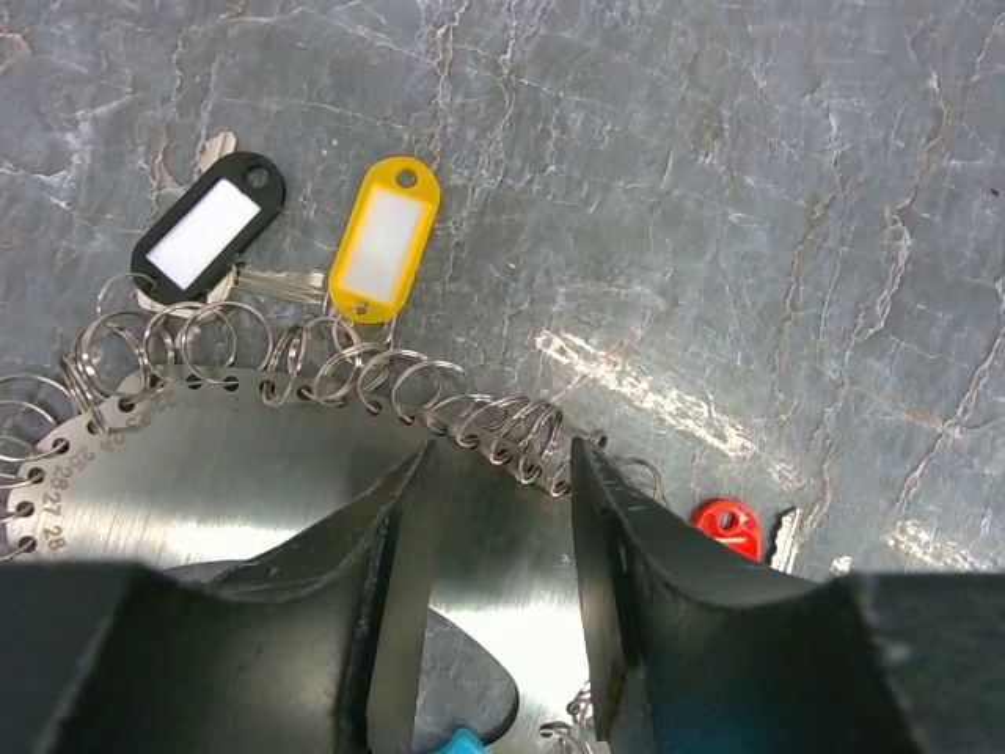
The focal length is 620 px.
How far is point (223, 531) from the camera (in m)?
0.167
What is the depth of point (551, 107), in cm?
18.1
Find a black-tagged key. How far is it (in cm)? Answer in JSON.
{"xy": [209, 231], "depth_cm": 16.3}
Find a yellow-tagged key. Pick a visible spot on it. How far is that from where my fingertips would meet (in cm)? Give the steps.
Where the fingertips would meet: pixel (504, 457), depth ≈ 14.9 cm
Yellow-tagged key: pixel (382, 241), depth ≈ 17.0 cm
Forward = object depth − fingertip depth = 17.0 − 14.9 = 2.1 cm
Right of the fingertips ≈ -3.4 cm
Down from the fingertips ≈ -5.7 cm
Straight-line distance = √(forward² + right² + down²) = √(2.1² + (-3.4)² + (-5.7)²) = 7.0 cm
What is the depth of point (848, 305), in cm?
19.0
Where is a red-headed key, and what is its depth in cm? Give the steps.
Location: (727, 527)
Edge pixels: (700, 504), (763, 540)
Span in pixels = √((763 − 700)² + (540 − 504)²) = 73 px
Real span ≈ 2.2 cm
Distance from the camera = focal length × real span / span in pixels = 620 × 2.2 / 73 = 18.7 cm
